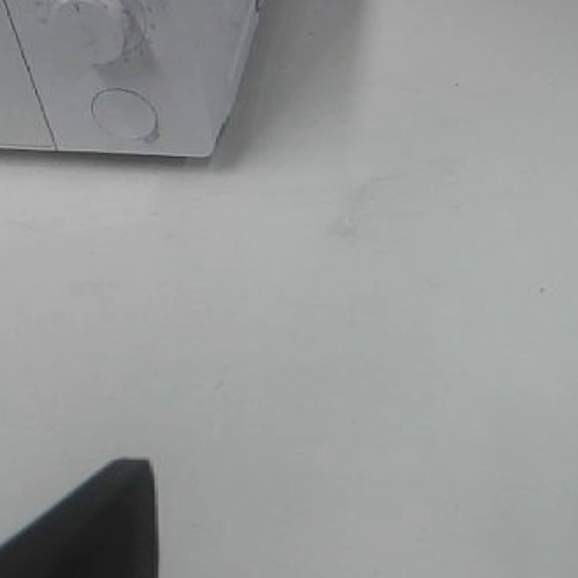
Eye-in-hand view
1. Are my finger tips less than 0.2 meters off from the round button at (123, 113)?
No.
